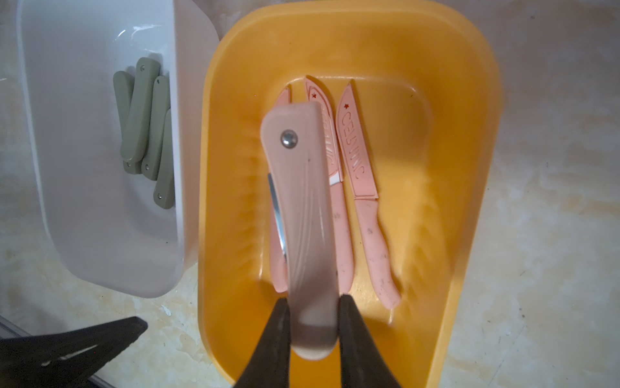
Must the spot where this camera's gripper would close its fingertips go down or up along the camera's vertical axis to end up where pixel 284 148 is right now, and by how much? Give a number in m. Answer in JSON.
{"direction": "up", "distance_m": 0.066}

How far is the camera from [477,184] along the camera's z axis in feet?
0.375

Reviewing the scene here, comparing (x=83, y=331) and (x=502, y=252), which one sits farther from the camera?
(x=502, y=252)

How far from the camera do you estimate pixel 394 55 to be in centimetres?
14.3

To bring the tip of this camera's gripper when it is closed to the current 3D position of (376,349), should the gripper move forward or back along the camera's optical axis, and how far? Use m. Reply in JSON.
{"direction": "back", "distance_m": 0.027}

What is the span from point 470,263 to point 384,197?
8.1 centimetres

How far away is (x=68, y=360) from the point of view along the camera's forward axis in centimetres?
14.4

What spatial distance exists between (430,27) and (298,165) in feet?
0.326

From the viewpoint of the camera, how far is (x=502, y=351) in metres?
0.172

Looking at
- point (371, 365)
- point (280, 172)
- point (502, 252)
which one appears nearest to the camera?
point (371, 365)

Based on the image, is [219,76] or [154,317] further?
[154,317]

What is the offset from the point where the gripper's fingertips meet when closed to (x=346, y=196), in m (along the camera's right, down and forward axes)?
(0.032, -0.046, 0.097)

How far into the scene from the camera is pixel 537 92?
0.148 metres

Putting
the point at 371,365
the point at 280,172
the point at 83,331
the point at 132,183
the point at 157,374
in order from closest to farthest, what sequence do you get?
1. the point at 371,365
2. the point at 280,172
3. the point at 83,331
4. the point at 132,183
5. the point at 157,374

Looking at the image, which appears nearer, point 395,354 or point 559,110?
point 559,110

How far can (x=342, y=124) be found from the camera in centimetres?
18.4

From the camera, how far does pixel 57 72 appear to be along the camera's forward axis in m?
0.203

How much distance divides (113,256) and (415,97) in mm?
315

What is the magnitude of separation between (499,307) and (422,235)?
0.079 meters

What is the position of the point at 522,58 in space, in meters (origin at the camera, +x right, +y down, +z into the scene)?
(0.145, -0.085, 0.147)

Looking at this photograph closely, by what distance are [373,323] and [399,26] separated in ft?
0.691

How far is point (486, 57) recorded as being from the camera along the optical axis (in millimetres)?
104

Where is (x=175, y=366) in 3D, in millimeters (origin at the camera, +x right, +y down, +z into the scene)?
(-174, 209, 278)

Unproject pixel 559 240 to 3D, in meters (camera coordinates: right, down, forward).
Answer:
(0.177, 0.033, 0.154)

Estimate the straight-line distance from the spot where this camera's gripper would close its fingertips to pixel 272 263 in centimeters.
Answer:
13.0

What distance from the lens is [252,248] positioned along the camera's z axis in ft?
0.722

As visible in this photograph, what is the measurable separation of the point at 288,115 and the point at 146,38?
0.250m
